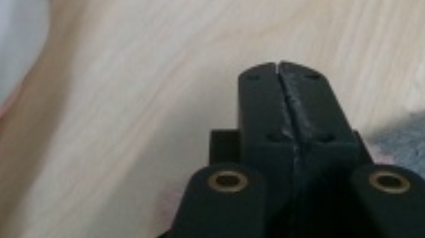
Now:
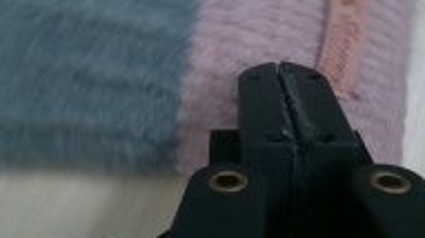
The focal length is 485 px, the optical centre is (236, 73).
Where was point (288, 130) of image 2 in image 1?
on the gripper
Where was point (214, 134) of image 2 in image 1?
on the gripper
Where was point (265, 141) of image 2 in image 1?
on the gripper
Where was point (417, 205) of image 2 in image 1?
on the gripper
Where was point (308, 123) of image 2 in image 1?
on the gripper
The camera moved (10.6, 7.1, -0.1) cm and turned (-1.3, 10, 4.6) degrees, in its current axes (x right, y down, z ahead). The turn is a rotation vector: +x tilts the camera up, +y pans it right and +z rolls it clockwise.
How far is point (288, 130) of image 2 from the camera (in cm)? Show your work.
Match in image 1: it moves with the camera, so can't triangulate
Depth ≈ 8.2 cm
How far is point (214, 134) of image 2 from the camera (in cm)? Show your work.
Match in image 1: it moves with the camera, so can't triangulate
Depth ≈ 9.2 cm
